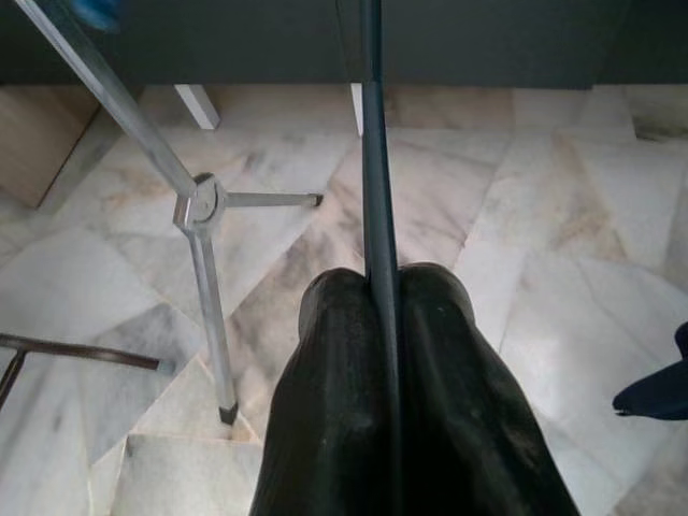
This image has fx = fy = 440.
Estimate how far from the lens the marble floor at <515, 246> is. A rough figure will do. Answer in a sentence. Its depth is about 80 cm.
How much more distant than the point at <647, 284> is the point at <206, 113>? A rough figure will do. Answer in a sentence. The gap is 28 cm.
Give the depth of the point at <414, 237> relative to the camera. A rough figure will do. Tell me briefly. Around 84 cm.
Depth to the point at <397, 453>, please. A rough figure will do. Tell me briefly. Roughly 6 cm.
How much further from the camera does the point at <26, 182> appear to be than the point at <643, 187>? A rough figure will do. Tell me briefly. Approximately 17 cm.
